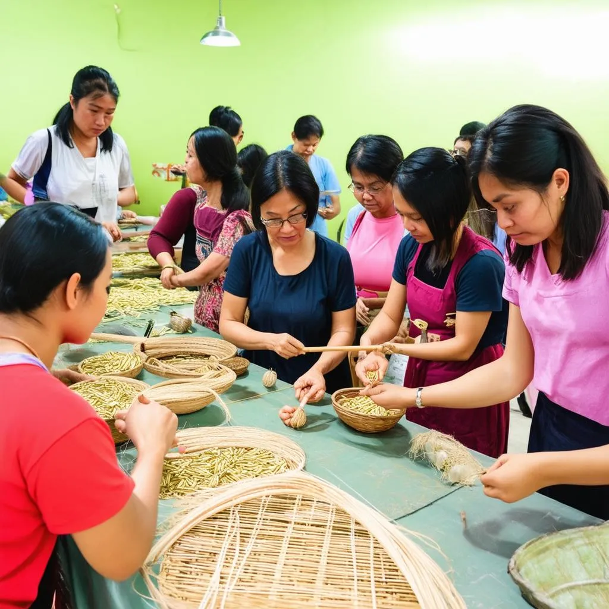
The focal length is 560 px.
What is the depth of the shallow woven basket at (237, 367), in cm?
239.6
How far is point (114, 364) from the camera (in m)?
2.266
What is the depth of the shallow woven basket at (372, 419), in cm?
182.7
